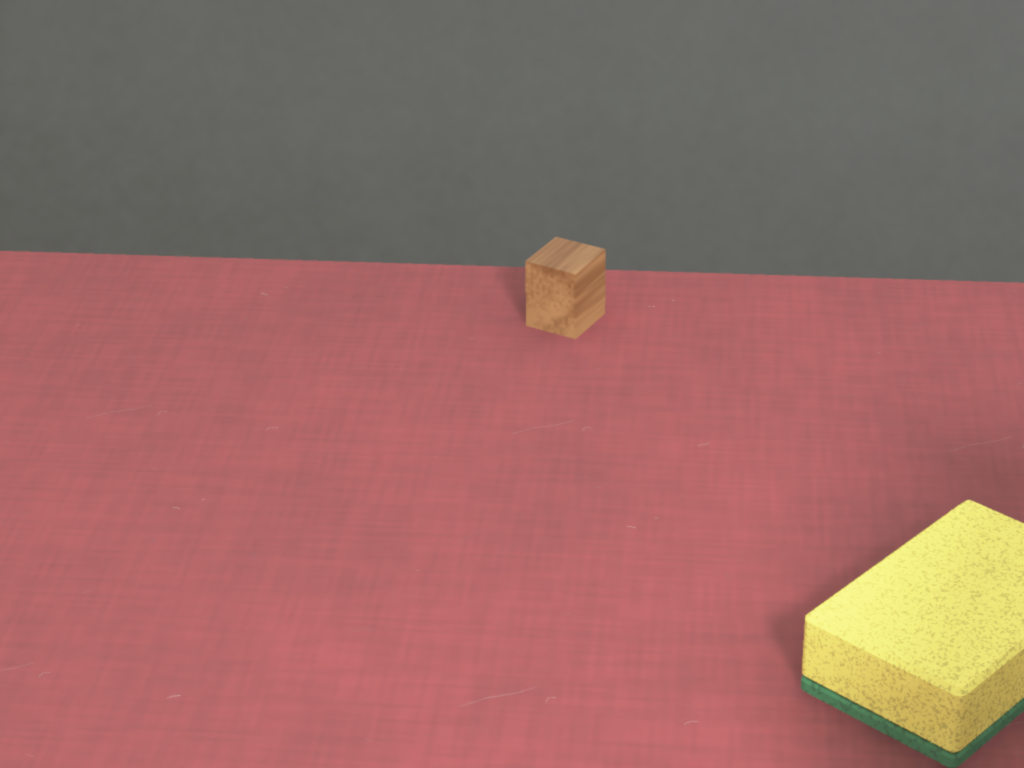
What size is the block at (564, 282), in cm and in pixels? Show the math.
Real size ≈ 4.6 cm
Edge pixels: (564, 335), (565, 239)
Apparent size = √((565 - 564)² + (335 - 239)²) = 96 px
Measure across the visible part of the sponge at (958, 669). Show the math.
Real size ≈ 7.5 cm
Edge pixels: (880, 561), (1001, 729)
Apparent size = √((1001 - 880)² + (729 - 561)²) = 207 px
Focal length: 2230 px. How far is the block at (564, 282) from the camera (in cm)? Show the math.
Distance = focal length × real size / apparent size = 2230 × 4.6 / 96 = 106.9 cm
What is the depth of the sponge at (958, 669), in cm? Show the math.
Distance = focal length × real size / apparent size = 2230 × 7.5 / 207 = 80.8 cm
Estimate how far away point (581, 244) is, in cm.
104.9
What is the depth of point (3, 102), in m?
1.367
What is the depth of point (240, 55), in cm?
133.6
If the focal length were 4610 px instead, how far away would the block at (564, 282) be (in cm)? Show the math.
Distance = focal length × real size / apparent size = 4610 × 4.6 / 96 = 220.9 cm
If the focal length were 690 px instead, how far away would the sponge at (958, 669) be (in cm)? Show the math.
Distance = focal length × real size / apparent size = 690 × 7.5 / 207 = 25.0 cm
